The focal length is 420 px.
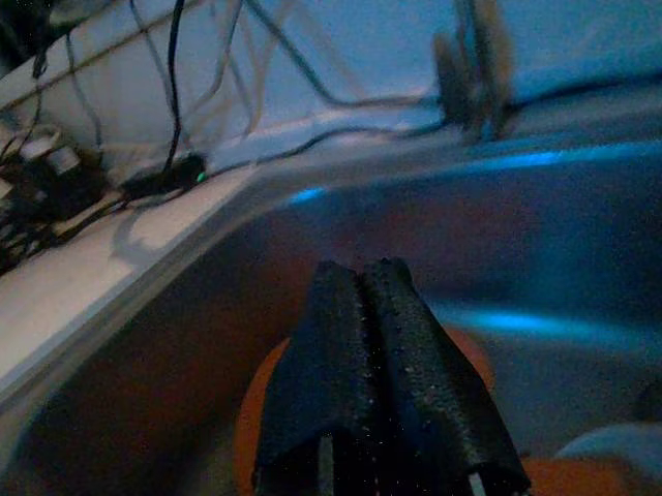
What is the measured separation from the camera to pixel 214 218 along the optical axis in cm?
41.1

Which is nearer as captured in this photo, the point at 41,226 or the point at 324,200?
the point at 324,200

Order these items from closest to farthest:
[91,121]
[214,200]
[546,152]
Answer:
[546,152], [214,200], [91,121]

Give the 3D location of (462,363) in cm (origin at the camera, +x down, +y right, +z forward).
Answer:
(2.0, 2.1, 6.6)

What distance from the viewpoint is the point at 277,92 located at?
48.3cm

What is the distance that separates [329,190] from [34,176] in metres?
0.527

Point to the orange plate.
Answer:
[250,424]

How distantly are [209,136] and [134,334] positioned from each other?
32.8 centimetres

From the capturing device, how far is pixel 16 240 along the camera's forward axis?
574mm

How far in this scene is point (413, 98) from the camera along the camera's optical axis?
40.5 centimetres

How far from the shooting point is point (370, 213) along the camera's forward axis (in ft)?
1.252

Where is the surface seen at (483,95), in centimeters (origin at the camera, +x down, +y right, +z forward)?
(-11.5, 12.2, 32.3)

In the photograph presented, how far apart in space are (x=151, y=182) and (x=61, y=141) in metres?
0.232

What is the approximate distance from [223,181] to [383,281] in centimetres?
42.7

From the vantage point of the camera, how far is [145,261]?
37.8 centimetres

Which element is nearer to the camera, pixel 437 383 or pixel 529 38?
pixel 437 383

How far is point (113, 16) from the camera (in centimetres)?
48.8

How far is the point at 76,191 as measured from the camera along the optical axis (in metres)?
0.669
